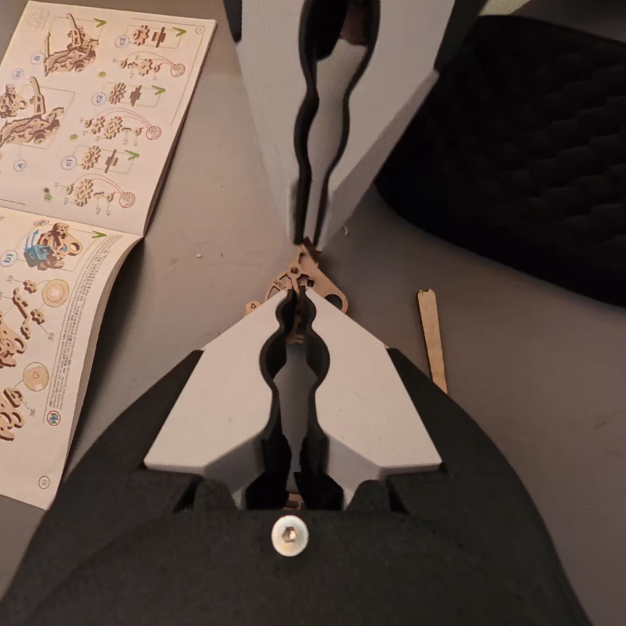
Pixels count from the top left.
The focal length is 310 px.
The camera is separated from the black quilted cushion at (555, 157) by 156 millimetres.
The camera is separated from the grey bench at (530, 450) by 148 millimetres.
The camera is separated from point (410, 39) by 92 millimetres.
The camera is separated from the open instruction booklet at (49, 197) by 183 millimetres.
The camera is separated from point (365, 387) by 83 millimetres.
